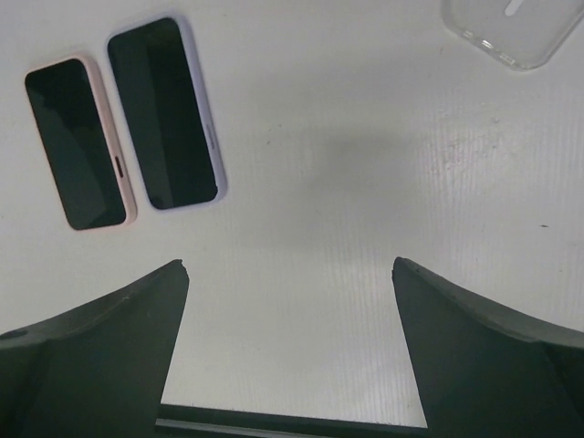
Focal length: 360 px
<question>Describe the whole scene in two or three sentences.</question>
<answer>A pale, mostly empty tabletop is seen from above, with a pink-cased phone and a lavender-cased phone side by side at the upper left. A clear plastic item with rounded corners is partly visible at the upper right. Two dark gripper fingers reach in from the lower corners.</answer>
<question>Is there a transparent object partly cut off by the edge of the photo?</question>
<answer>Yes, at the top right.</answer>
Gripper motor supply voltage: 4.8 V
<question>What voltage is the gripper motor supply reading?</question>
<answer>4.8 V</answer>
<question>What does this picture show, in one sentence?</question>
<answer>Two phones in pastel cases and a clear plastic item lie on a white surface, with dark gripper fingers in the foreground.</answer>
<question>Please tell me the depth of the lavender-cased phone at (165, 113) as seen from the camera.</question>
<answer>around 289 mm</answer>
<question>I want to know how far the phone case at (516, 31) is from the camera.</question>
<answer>around 231 mm</answer>
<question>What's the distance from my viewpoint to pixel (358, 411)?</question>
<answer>around 325 mm</answer>
